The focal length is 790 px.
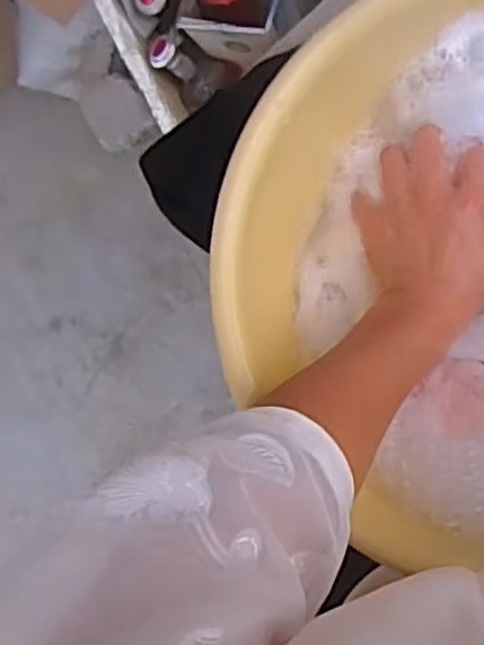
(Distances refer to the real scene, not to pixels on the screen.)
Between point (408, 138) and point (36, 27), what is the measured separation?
117.2cm

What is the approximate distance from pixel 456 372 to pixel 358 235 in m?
0.120

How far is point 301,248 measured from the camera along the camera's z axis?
58.6cm

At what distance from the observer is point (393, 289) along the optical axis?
0.515m

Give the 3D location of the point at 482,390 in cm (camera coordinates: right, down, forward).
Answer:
(16.2, 4.6, 51.7)

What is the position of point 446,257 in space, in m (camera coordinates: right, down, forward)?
(0.133, -0.042, 0.505)

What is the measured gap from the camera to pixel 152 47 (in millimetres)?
1249

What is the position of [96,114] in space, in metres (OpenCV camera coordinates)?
(-0.266, -0.387, 1.549)

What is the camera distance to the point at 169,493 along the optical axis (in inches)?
13.60

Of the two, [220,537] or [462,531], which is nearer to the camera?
[220,537]

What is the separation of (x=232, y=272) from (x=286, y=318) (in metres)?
0.077

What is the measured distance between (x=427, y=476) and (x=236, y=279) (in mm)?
173

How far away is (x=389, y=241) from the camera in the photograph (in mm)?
530

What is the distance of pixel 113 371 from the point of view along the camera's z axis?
1.599m

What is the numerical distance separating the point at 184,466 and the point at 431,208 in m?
0.262

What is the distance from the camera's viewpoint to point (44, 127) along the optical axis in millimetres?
1590

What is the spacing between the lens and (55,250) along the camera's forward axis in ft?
5.330

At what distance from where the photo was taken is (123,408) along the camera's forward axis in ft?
5.268

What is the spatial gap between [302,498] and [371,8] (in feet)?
1.024
